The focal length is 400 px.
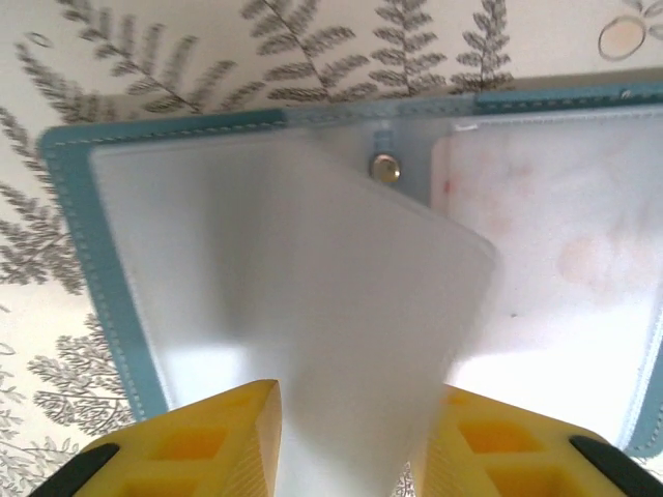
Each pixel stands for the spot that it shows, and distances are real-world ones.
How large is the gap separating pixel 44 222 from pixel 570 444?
0.448 feet

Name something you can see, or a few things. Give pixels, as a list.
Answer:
- clear leaf [342, 312]

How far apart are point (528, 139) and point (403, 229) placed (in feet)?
0.114

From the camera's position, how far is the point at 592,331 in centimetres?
10.0

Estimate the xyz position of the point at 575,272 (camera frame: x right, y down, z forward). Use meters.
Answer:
(0.058, 0.006, 0.096)

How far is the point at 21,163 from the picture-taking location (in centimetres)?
10.8

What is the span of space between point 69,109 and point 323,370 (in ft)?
0.304

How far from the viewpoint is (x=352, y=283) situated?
0.098m

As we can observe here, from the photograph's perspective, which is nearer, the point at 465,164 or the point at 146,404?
the point at 465,164

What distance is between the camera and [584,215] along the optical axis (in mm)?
93

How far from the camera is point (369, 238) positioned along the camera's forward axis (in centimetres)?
9.5

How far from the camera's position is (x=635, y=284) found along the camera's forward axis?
0.095 metres

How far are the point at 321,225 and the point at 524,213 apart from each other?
4.8 centimetres

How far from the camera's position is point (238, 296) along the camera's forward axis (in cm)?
10.7

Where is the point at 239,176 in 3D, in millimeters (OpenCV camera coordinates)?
(-22, -17, 94)

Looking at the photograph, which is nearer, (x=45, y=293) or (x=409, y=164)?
(x=409, y=164)

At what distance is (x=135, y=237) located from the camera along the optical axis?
0.101 meters
